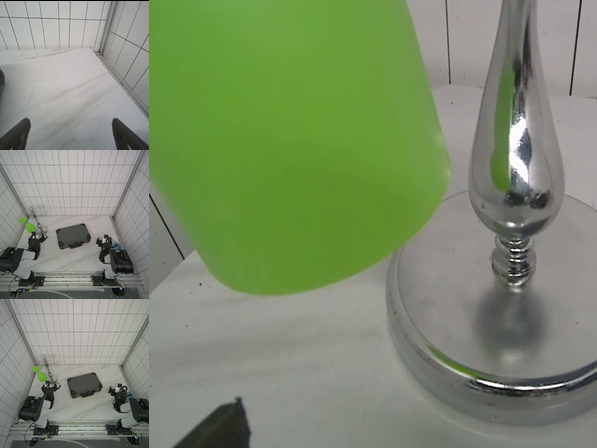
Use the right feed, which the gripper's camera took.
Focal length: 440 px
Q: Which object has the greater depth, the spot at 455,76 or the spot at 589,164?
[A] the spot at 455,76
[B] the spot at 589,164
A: A
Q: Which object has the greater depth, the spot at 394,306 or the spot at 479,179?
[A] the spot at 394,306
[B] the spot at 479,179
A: A
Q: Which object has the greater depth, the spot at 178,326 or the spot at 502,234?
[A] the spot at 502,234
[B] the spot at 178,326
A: B
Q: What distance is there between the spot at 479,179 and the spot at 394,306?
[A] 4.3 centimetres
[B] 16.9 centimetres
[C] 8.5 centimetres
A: C
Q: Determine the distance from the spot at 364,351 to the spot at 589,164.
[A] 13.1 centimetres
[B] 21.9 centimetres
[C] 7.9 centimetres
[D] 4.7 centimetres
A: B
